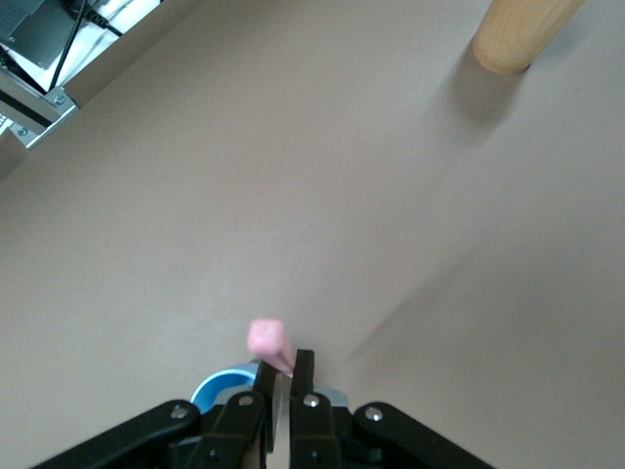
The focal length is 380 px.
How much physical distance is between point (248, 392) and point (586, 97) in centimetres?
53.9

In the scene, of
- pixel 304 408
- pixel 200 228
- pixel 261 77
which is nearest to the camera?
pixel 304 408

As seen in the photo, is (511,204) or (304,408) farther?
(511,204)

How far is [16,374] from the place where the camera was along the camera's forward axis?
0.435 metres

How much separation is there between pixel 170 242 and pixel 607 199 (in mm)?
521

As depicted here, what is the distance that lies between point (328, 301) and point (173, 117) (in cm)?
30.3

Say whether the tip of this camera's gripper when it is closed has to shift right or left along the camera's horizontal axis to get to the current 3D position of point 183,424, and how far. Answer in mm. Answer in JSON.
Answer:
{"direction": "left", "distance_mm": 26}

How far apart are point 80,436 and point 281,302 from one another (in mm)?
271

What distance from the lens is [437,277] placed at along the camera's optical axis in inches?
17.06

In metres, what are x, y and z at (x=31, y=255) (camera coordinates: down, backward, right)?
(0.024, -0.458, -0.347)

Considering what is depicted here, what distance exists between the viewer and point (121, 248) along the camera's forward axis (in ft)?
1.493

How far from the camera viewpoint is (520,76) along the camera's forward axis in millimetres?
469

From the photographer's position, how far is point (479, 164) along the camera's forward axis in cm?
45.3

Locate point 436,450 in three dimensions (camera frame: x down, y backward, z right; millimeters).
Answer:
(54, -94, 30)

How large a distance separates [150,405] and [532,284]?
1.491 feet

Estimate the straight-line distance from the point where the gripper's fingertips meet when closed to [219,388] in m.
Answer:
0.223

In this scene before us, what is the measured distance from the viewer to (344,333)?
1.403 ft

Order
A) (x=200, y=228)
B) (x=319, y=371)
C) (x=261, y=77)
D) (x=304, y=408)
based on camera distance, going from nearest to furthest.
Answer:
1. (x=304, y=408)
2. (x=319, y=371)
3. (x=200, y=228)
4. (x=261, y=77)

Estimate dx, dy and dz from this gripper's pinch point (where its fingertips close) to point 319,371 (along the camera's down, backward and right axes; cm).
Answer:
(9.2, -25.8, 1.6)

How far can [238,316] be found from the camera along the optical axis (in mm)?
436

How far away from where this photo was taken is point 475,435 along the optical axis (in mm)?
404

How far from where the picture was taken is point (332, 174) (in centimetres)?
45.9

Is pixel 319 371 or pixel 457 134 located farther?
pixel 457 134

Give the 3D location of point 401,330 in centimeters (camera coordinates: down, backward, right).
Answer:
(10.7, -42.6, 9.8)

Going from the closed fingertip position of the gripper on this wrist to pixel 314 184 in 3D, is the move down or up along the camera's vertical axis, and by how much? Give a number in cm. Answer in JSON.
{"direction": "up", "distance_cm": 12.2}

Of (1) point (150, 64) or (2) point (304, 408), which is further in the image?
(1) point (150, 64)

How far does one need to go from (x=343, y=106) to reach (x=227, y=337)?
1.024 feet
